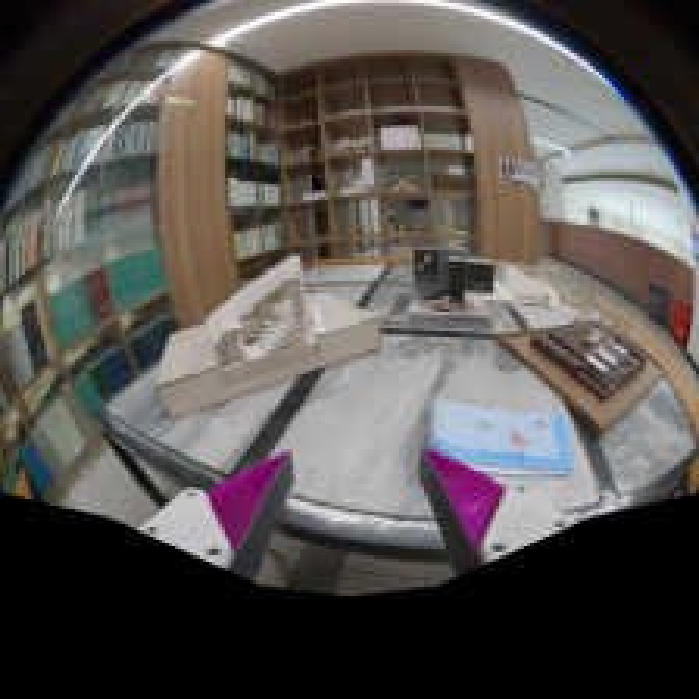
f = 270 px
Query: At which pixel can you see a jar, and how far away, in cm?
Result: There isn't a jar in this view.
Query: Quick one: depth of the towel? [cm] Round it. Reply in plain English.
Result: Along the camera's viewing axis, the towel is 37cm out.
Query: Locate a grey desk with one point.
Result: [344, 438]
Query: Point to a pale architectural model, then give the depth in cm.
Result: [266, 335], 60cm
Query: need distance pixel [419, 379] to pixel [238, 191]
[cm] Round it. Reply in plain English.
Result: Going straight from pixel [419, 379] to pixel [238, 191] covers 235cm.
